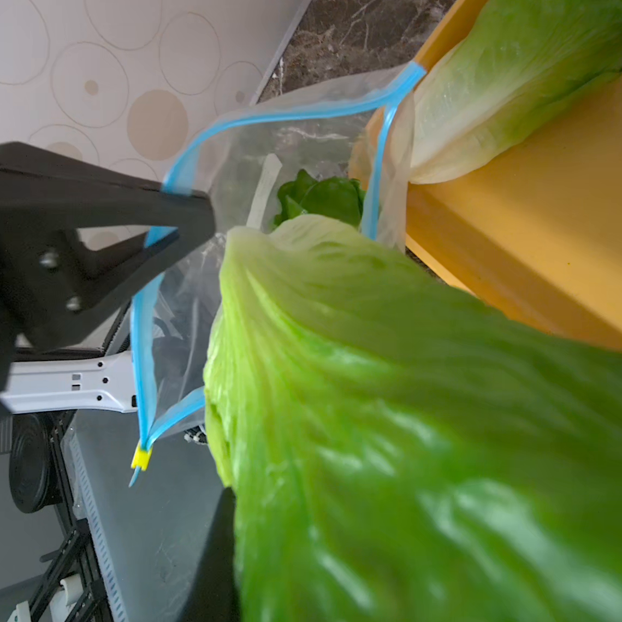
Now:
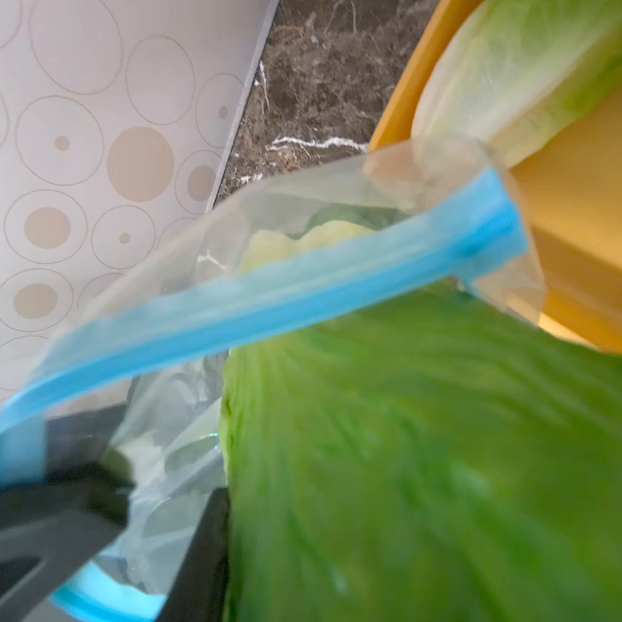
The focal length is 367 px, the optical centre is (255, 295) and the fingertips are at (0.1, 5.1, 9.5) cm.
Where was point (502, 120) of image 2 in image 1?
[455, 132]
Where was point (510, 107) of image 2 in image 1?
[461, 123]
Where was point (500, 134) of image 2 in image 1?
[453, 143]
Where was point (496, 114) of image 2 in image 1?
[449, 128]
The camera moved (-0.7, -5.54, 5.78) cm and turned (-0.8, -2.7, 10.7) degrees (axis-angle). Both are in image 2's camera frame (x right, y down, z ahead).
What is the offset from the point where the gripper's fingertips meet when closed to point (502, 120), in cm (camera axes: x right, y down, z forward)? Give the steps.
Match in image 1: (455, 132)
Lens distortion: small
Corrected for the turn = (455, 132) rotated by (0.8, 2.7, -10.7) degrees = (444, 84)
Disparity in x = 444 - 502 = -58 px
Pixels from centre = 444 - 255 = 189 px
Depth = (focal length × move right - pixels from centre × move ahead) / disparity = (367 × (-0.7) - 189 × 5.78) / (-58) = (-256.9 - 1092.42) / (-58) = -1349.32 / (-58) = 23.3 cm
Right of the camera ≈ 15.7 cm
Down from the camera ≈ -10.4 cm
From the fingertips = (right, down, depth) - fingertips = (15.7, -10.4, 23.3) - (0.1, 5.1, 9.5) = (15.6, -15.5, 13.8) cm
Between the fingers? no
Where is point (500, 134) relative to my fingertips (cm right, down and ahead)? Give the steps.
Match in image 1: (453, 143)
Lens distortion: small
Corrected for the turn = (453, 143) rotated by (0.8, 2.7, -10.7) degrees = (444, 96)
Disparity in x = 444 - 500 = -56 px
Pixels from centre = 444 - 255 = 189 px
Depth = (focal length × move right - pixels from centre × move ahead) / disparity = (367 × (-0.7) - 189 × 5.78) / (-56) = (-256.9 - 1092.42) / (-56) = -1349.32 / (-56) = 24.1 cm
Right of the camera ≈ 16.1 cm
Down from the camera ≈ -9.9 cm
From the fingertips = (right, down, depth) - fingertips = (16.1, -9.9, 24.1) - (0.1, 5.1, 9.5) = (16.0, -15.0, 14.6) cm
Between the fingers? no
